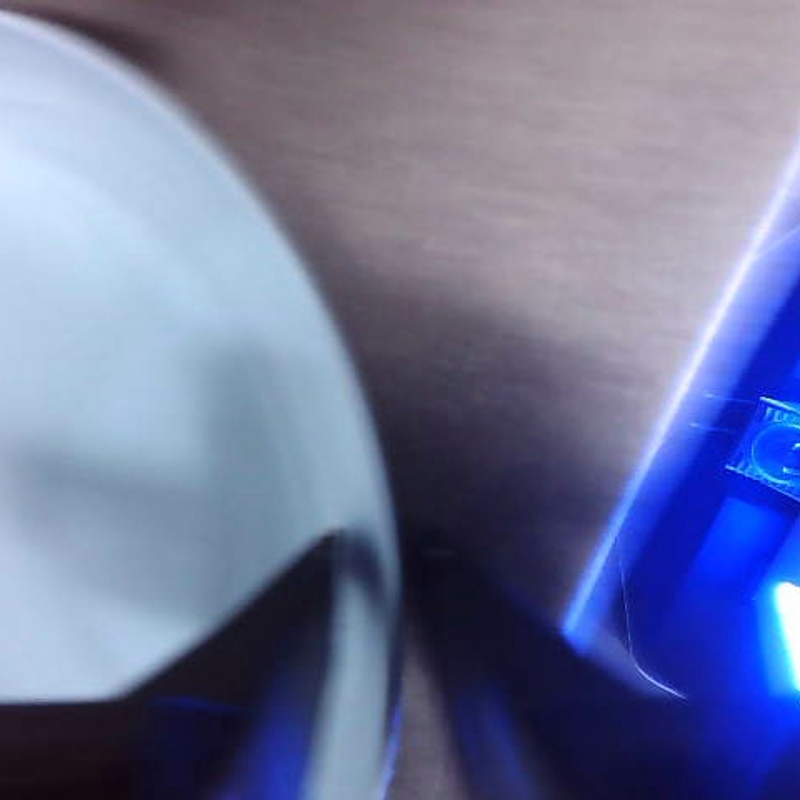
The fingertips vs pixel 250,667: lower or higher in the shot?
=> higher
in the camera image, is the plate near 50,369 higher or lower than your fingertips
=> higher
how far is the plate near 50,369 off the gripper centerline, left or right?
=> 6 cm to the left
